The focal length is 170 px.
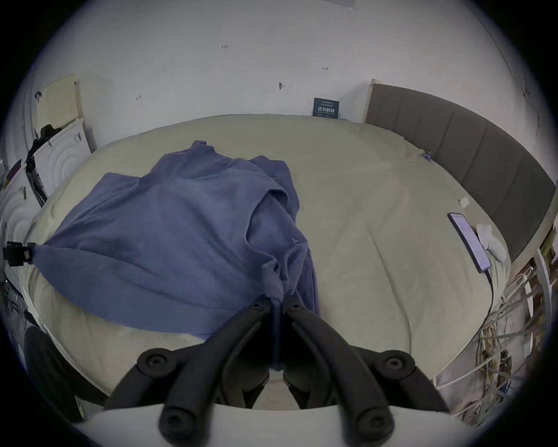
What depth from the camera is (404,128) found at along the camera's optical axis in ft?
1.808

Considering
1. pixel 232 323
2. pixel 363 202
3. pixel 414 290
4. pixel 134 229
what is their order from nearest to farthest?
pixel 232 323 < pixel 414 290 < pixel 134 229 < pixel 363 202

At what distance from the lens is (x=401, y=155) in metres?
0.420

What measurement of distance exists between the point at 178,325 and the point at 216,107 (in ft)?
3.739

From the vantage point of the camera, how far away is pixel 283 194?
0.208 metres

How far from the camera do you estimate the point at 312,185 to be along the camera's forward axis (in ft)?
0.886

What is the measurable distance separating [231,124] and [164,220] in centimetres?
58.4

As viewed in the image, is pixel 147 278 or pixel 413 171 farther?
pixel 413 171

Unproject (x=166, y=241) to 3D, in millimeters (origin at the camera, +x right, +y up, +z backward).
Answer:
(-132, -21, -166)

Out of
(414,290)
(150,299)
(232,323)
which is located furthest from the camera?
(414,290)

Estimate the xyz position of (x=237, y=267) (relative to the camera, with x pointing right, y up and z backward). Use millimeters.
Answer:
(-40, -42, -153)

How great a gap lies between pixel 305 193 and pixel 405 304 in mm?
208

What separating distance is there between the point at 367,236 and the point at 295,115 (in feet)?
2.916

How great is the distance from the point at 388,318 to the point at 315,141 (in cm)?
46.2

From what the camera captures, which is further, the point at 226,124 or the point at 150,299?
the point at 226,124

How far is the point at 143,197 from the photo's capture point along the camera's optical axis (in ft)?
0.656

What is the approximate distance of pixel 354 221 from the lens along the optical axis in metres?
0.218

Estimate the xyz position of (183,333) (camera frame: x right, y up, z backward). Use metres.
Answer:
(-0.085, -0.097, -0.110)

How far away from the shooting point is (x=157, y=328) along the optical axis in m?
0.105

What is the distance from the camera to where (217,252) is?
0.533 feet

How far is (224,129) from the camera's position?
0.532 meters

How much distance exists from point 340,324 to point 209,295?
4.95 inches
